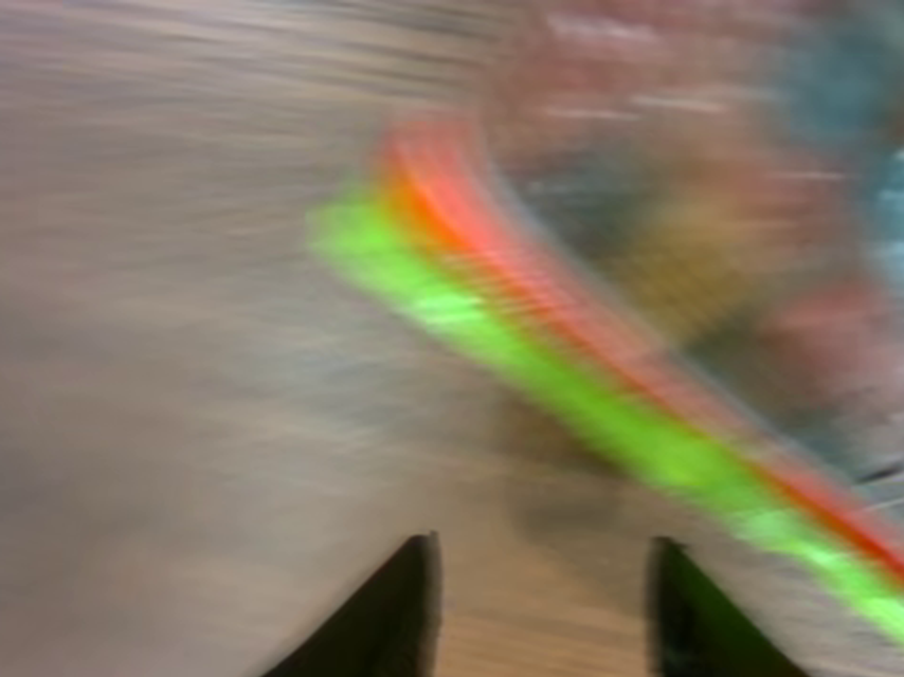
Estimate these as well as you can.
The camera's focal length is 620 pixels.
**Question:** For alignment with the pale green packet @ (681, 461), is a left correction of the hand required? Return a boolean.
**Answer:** False

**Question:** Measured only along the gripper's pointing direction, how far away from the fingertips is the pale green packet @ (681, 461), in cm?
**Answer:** 1 cm.

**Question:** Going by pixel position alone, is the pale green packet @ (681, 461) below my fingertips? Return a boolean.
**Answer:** False.

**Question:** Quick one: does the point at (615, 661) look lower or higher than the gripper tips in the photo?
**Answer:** Lower.

